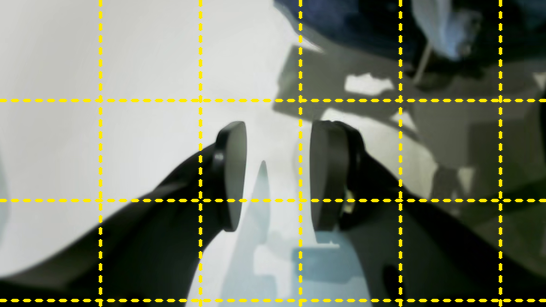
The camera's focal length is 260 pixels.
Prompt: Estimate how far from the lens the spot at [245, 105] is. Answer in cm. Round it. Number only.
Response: 17

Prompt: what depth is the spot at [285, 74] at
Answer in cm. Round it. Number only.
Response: 17

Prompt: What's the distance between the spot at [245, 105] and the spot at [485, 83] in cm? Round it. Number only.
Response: 14

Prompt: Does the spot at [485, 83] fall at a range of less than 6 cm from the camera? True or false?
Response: False

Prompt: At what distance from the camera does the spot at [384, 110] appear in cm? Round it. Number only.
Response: 15

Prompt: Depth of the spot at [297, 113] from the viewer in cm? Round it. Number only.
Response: 16

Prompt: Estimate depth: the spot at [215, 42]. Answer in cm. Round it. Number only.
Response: 18

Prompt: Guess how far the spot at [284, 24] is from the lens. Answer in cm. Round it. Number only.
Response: 17

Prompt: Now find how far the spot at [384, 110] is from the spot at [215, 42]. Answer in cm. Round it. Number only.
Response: 12

